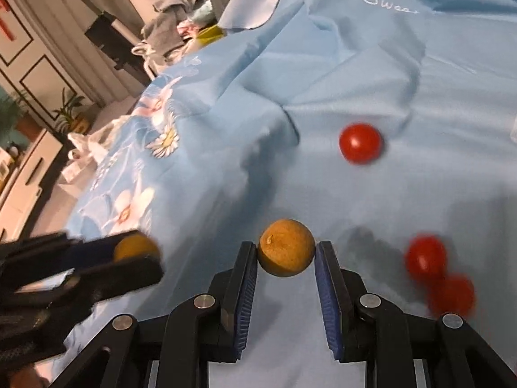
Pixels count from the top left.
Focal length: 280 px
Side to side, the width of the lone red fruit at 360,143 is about 35 mm.
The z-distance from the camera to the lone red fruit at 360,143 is 196 mm.
